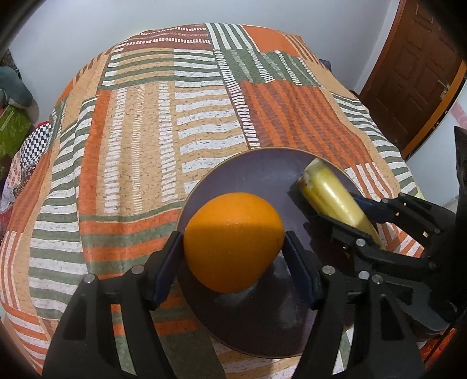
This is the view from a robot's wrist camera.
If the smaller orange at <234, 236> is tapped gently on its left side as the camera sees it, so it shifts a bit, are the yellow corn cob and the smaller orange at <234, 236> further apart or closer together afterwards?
Closer together.
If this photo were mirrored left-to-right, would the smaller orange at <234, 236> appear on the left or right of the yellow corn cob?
Right.
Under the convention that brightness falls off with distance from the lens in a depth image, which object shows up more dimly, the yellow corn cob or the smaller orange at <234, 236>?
The yellow corn cob.
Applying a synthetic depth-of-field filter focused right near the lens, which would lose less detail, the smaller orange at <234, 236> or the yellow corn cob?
The smaller orange.
